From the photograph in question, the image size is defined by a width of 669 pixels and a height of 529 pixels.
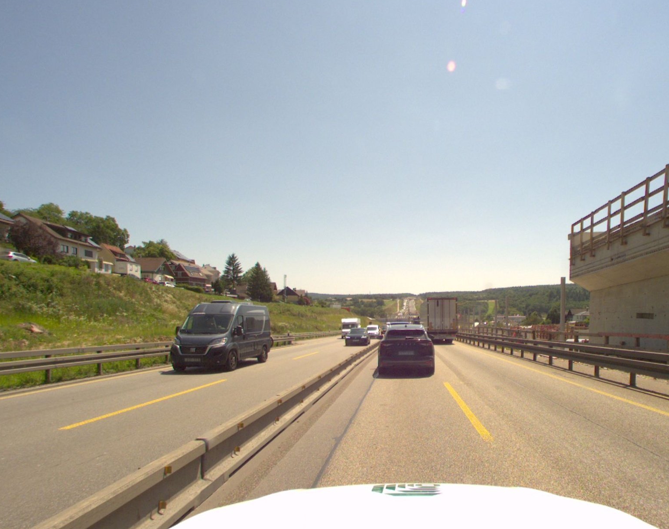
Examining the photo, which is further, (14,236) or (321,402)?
(14,236)

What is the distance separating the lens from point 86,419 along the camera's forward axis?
7.57m

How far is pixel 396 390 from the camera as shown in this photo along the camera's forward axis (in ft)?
31.3

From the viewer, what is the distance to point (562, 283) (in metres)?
24.9

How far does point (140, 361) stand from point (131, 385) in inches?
229

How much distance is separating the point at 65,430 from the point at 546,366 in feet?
46.0

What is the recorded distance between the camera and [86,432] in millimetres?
6679

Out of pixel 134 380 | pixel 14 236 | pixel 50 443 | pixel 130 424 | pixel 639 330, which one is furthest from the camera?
pixel 14 236

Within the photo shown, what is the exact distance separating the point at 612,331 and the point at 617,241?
458cm

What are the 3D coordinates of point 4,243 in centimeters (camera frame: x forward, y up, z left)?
(7327, 232, 4853)

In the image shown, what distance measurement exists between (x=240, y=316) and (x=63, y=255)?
7027 centimetres

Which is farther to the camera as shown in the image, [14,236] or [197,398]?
[14,236]

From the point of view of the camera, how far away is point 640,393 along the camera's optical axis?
8082mm

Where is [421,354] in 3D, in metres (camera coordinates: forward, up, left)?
(12.12, -2.67, -2.66)

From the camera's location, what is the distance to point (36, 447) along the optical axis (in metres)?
5.94

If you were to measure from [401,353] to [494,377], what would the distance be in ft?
9.30

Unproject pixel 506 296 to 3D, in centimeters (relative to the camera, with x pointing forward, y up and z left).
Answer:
(3953, -307, -1726)

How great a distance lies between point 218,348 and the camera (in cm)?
1531

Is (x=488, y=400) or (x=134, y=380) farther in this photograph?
(x=134, y=380)

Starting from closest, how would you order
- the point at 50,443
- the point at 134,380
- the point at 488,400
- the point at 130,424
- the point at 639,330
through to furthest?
the point at 50,443 < the point at 130,424 < the point at 488,400 < the point at 134,380 < the point at 639,330

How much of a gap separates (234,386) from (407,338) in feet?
16.3

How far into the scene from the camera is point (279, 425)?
6.07m

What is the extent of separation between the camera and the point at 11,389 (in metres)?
11.9
